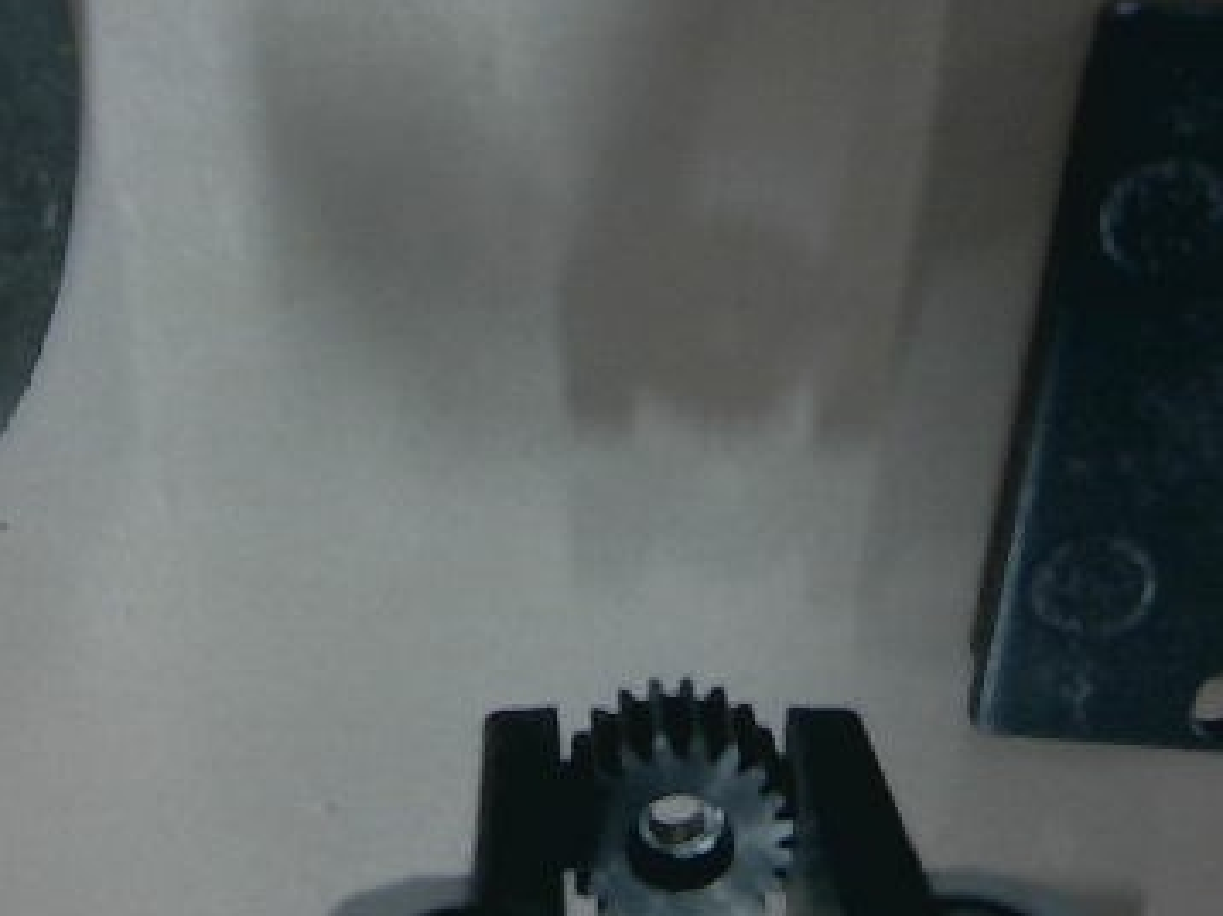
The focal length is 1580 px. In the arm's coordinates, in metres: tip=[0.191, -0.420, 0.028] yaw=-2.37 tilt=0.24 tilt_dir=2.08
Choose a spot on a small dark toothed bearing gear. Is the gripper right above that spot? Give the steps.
Small dark toothed bearing gear: at (688, 849)
Going straight down, the gripper lands at: (672, 807)
Offset right in the image: about 0.001 m
Offset up in the image: about 0.000 m
Image right, in the arm's axes = (cos(yaw), sin(yaw)) = (cos(-2.37), sin(-2.37)) = (-0.717, -0.697)
Image up, in the arm's axes = (-sin(yaw), cos(yaw)) = (0.697, -0.717)
Move = offset right * image right + offset up * image up = 0.001 * (-0.717, -0.697) + 0.000 * (0.697, -0.717) = (-0.001, -0.001) m
New position = tip + move = (0.191, -0.420) + (-0.001, -0.001) = (0.190, -0.421) m
Length of the move = sqrt((-0.001)^2 + (-0.001)^2) = 0.001 m
Lined up (within 0.02 m)? 0.001 < 0.02, so yes
